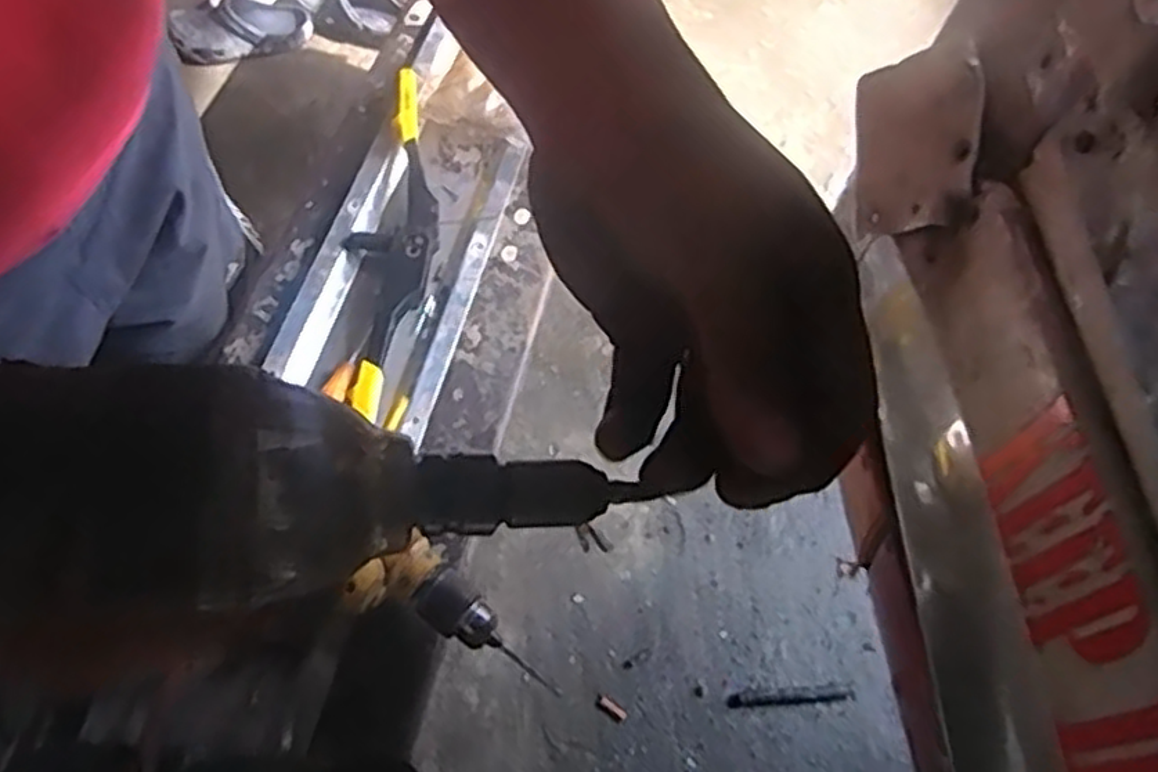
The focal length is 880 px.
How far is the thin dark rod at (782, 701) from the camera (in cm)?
118.0
